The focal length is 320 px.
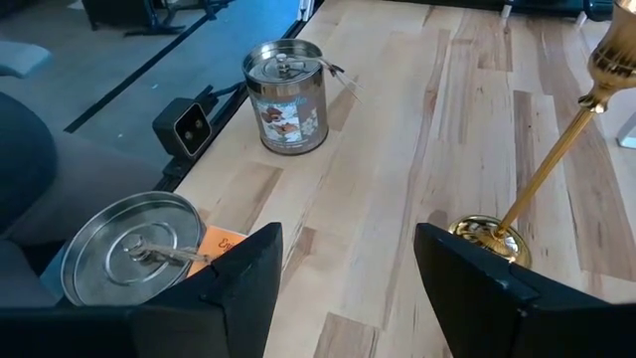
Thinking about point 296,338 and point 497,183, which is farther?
point 497,183

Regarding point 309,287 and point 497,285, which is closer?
point 497,285

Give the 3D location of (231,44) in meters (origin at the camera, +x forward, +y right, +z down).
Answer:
(2.195, -0.641, -0.923)

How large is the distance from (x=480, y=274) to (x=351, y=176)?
25.2cm

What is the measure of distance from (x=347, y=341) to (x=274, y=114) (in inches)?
7.96

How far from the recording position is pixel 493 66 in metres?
0.430

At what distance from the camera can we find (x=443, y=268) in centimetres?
8.6

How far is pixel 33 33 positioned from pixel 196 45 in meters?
1.402

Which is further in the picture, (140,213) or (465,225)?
(465,225)

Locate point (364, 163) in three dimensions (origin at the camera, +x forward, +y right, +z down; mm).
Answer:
(331, 41, -16)

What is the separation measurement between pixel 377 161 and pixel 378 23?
30.6 cm

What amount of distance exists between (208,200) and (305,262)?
11.7 cm

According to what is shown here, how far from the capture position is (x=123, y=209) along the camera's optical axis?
0.663ft

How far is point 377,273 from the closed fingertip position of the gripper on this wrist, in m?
0.160

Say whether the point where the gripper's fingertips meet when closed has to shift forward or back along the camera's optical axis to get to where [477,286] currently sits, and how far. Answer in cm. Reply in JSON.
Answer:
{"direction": "back", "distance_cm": 3.8}

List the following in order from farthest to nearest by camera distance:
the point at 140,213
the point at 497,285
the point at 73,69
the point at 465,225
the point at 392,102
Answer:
1. the point at 73,69
2. the point at 392,102
3. the point at 465,225
4. the point at 140,213
5. the point at 497,285

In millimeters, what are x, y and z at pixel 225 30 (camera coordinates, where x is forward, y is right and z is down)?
(2328, -724, -1081)

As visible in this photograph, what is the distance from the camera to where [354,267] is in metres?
0.260

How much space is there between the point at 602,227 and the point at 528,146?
0.101m

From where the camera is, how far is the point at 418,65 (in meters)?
0.440

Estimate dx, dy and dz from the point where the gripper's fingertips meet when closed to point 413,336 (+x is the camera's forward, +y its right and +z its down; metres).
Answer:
(0.116, 0.053, 0.093)

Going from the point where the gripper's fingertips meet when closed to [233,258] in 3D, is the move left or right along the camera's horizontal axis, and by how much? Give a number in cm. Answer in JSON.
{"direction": "left", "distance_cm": 3.2}

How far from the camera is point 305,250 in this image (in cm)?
27.2

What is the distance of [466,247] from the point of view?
84mm

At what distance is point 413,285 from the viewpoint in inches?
9.75

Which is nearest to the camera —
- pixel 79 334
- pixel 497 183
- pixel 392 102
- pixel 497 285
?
pixel 79 334

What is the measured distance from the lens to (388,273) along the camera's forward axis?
0.837 ft
